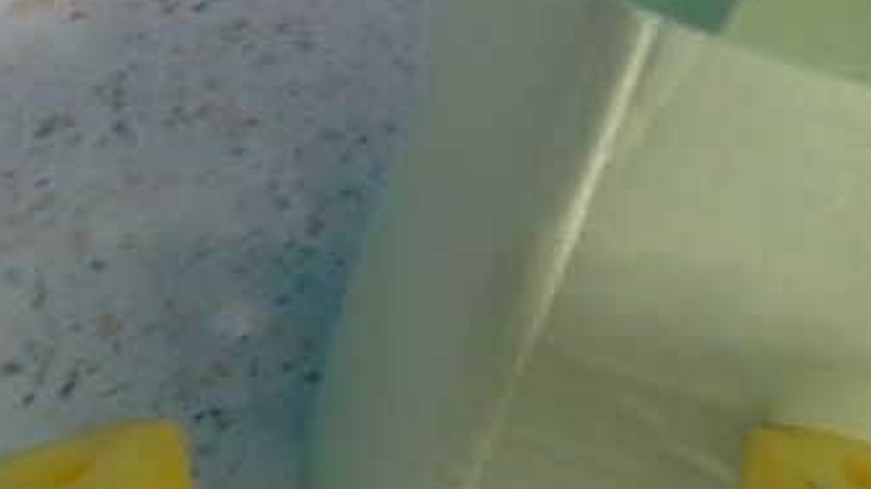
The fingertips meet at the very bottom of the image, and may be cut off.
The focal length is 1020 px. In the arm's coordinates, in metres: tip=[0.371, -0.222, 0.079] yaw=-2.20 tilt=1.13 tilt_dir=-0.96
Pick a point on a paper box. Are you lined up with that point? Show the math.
Paper box: pixel (747, 159)
Where the gripper would land, going straight down: (457, 478)
Gap right in the image ≈ 0.004 m
Gap up in the image ≈ 0.019 m
Image right, in the arm's axes = (cos(yaw), sin(yaw)) = (cos(-2.20), sin(-2.20)) = (-0.589, -0.808)
Image up, in the arm's axes = (-sin(yaw), cos(yaw)) = (0.808, -0.589)
Move = gap right × image right + gap up × image up = 0.004 × (-0.589, -0.808) + 0.019 × (0.808, -0.589) = (0.013, -0.014) m
Goal = tip + move = (0.371, -0.222) + (0.013, -0.014) = (0.384, -0.236) m
Length of the move = √(0.013² + (-0.014)²) = 0.019 m
Lined up (within 0.02 m)? 0.019 < 0.02, so yes
